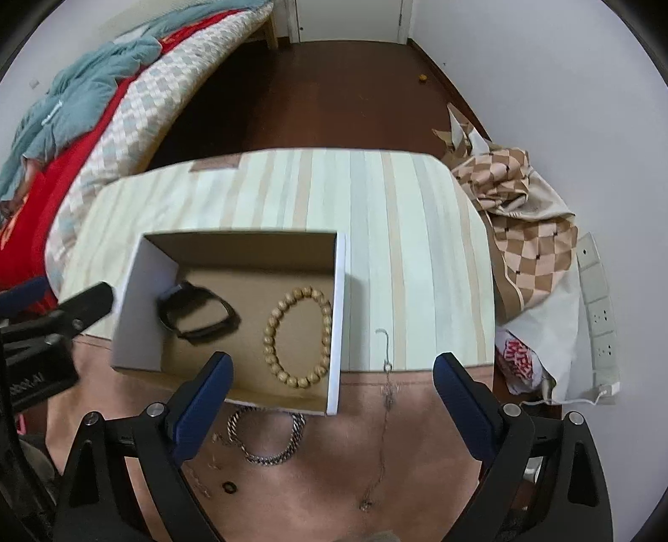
**How much distance separates the camera from the point at (538, 327) (centimetres)? No need to be exact. Number only.**
46

**Compute the norm of the vector from the point at (407, 308) to the point at (258, 274). Measure in centimetres. No need to be exact. Number only.**
14

**Estimate the camera's range to the point at (407, 308). Measure in centimetres. No need to be exact. Number only.**
23

**Give the depth of the point at (409, 244) relative to the camera. Measure in centimetres. No need to be exact. Number only.**
25

**From the camera, how far is the point at (258, 274) (centimetres)? No need to be exact. Number only.**
24

**What's the range from the camera to the point at (242, 328) (centimetres)? No need to be exact. Number only.**
22

